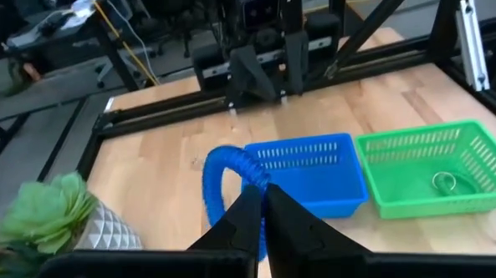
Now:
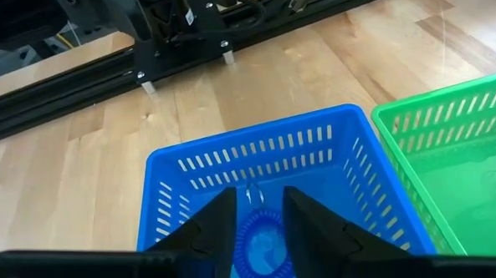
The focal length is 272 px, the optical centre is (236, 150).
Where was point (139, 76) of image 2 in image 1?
[229, 105]
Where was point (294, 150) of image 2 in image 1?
[314, 154]
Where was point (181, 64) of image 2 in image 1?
[255, 101]
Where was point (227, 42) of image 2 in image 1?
[284, 91]
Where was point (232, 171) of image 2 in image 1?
[279, 161]
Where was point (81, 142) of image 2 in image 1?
[191, 139]
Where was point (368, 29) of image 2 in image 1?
[371, 93]
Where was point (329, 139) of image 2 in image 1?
[335, 150]
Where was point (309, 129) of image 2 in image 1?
[324, 143]
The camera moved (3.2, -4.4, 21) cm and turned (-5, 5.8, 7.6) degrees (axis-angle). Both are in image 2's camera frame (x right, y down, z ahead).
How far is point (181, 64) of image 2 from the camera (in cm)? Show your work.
In image 1: (255, 101)
Lens distortion: small
Corrected for the turn = (255, 101) rotated by (5, -5.8, -7.6) degrees = (219, 76)
Parallax in x = 219 - 181 = 38 px
Pixels from centre = 219 - 236 = -17 px
Depth = (focal length · move right - pixels from centre · move ahead) / parallax = (272 · 3.2 - (-17) · 21) / 38 = (870.4 - (-357)) / 38 = 1227.4 / 38 = 32.3 cm
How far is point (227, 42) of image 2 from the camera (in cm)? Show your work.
In image 1: (284, 91)
Lens distortion: small
Corrected for the turn = (284, 91) rotated by (5, -5.8, -7.6) degrees = (247, 62)
Parallax in x = 247 - 227 = 20 px
Pixels from centre = 247 - 236 = 11 px
Depth = (focal length · move right - pixels from centre · move ahead) / parallax = (272 · 3.2 - 11 · 21) / 20 = (870.4 - 231) / 20 = 639.4 / 20 = 32.0 cm
